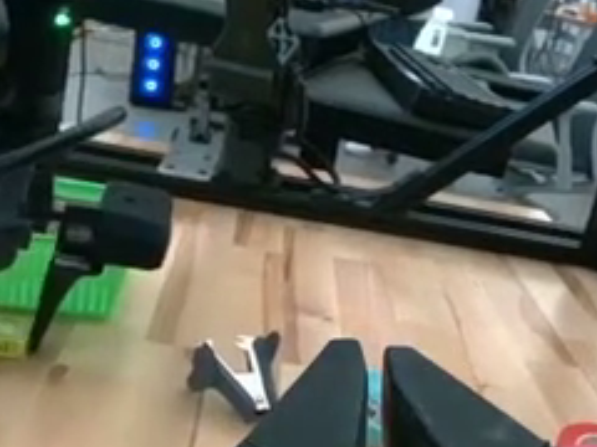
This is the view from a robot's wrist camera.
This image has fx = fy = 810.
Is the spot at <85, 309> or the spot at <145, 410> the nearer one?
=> the spot at <145, 410>
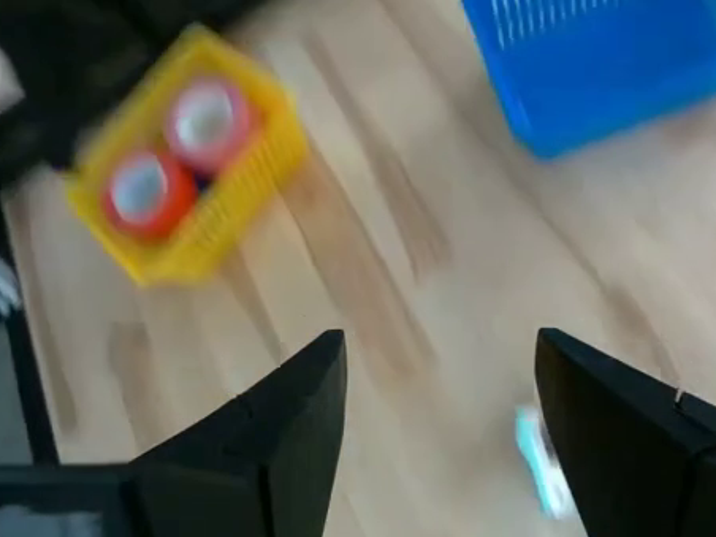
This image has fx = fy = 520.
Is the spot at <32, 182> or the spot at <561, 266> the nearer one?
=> the spot at <561, 266>
